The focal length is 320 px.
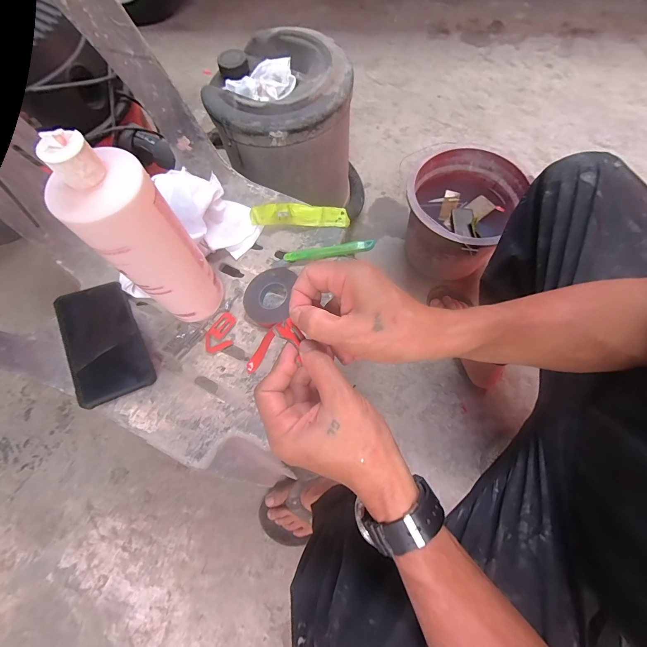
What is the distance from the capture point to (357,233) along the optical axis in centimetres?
93.4

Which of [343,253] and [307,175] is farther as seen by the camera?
[307,175]

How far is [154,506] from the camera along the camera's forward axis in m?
0.684

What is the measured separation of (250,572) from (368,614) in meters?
0.484

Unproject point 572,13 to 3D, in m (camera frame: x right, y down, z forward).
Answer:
(0.926, -1.155, 1.207)

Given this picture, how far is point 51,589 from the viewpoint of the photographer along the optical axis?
634 mm

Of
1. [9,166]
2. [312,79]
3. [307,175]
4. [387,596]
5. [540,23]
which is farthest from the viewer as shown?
[540,23]

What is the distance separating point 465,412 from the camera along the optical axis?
0.743 metres

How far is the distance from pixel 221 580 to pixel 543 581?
57.9 centimetres

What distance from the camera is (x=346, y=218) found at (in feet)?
1.503

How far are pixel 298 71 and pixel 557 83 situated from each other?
101.2 cm

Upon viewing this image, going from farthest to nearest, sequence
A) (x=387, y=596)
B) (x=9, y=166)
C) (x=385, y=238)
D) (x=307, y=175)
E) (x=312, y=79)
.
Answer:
(x=385, y=238)
(x=307, y=175)
(x=312, y=79)
(x=9, y=166)
(x=387, y=596)

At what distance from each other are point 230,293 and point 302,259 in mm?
114

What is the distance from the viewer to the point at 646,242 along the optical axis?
0.388 m

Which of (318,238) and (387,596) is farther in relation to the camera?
(318,238)

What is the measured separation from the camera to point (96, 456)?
0.715 m

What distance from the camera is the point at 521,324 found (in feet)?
0.870

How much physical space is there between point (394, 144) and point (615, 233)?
804 mm

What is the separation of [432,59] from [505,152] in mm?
471

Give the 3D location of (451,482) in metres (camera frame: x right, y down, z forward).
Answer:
(0.271, 0.336, 0.685)

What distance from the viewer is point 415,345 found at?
24.2cm

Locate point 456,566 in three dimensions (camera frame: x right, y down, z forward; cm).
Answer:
(9.2, 16.9, 22.5)

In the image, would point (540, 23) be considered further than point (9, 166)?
Yes
